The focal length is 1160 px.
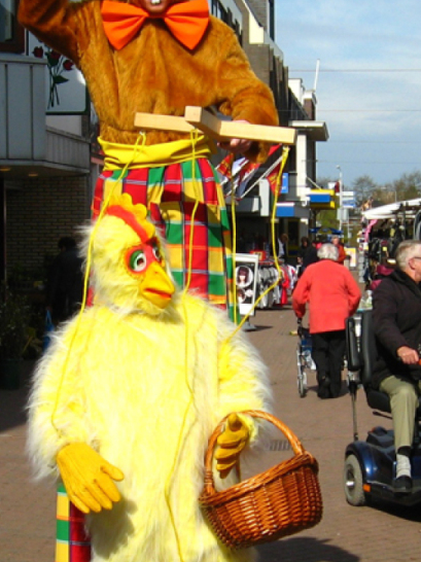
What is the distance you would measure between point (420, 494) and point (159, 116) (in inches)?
179

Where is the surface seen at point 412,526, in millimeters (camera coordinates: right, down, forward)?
(1363, 1658, 7734)

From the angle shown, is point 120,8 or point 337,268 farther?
point 337,268

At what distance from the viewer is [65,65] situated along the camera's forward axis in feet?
52.1

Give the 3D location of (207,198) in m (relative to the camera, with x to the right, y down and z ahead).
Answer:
(-0.01, -0.29, 4.12)

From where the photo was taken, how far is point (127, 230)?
3762 mm

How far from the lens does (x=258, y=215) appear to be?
4317 cm

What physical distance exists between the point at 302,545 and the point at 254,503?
3.87 metres

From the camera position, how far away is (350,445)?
850 cm

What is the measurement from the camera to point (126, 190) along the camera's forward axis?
4022mm

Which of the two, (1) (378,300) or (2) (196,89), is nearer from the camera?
(2) (196,89)

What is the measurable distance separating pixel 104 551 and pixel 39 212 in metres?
17.4

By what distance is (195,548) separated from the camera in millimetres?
3633

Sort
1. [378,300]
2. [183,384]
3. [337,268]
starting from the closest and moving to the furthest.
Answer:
[183,384] → [378,300] → [337,268]

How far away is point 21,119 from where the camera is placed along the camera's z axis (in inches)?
594

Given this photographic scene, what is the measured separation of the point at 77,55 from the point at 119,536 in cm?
174

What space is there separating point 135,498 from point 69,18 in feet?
5.71

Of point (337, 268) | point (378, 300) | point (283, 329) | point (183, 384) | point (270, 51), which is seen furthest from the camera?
point (270, 51)

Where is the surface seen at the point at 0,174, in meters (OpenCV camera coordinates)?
(-3.16, -1.60, 17.56)

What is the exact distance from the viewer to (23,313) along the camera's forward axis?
50.9ft

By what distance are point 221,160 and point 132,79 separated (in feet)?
1.43

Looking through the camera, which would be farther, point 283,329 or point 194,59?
point 283,329

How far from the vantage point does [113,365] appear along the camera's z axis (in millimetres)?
3677
